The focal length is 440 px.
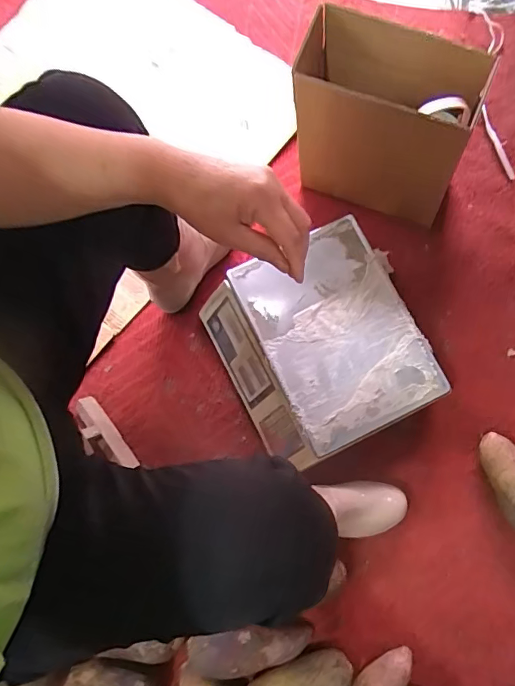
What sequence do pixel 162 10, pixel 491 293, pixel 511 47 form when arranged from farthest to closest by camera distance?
1. pixel 162 10
2. pixel 511 47
3. pixel 491 293

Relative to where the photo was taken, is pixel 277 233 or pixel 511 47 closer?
pixel 277 233

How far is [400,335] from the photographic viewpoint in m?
0.66

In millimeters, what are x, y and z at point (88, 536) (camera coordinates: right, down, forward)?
(-132, 158, 355)

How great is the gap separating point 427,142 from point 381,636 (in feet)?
2.49

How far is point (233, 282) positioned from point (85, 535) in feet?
1.55

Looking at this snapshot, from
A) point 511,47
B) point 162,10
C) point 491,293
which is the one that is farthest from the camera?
point 162,10

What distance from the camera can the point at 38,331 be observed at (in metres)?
0.54

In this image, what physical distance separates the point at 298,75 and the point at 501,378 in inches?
22.22

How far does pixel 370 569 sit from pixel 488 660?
228 millimetres

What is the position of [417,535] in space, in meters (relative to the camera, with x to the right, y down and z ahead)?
(0.268, 0.324, 0.658)

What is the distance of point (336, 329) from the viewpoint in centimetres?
68.9

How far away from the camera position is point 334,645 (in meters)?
0.62

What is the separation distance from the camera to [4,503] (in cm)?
28.5

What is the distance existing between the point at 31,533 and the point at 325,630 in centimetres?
53.2

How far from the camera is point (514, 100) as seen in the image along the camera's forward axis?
2.956 ft

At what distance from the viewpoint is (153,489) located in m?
0.38

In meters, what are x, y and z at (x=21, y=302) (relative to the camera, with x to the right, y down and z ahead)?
(-0.248, -0.035, 0.538)

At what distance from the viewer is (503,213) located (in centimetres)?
81.3

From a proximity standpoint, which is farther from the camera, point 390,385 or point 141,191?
point 390,385

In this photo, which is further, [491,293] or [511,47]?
[511,47]

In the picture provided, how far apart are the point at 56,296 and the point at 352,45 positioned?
1.799 ft

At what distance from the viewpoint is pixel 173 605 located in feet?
1.07
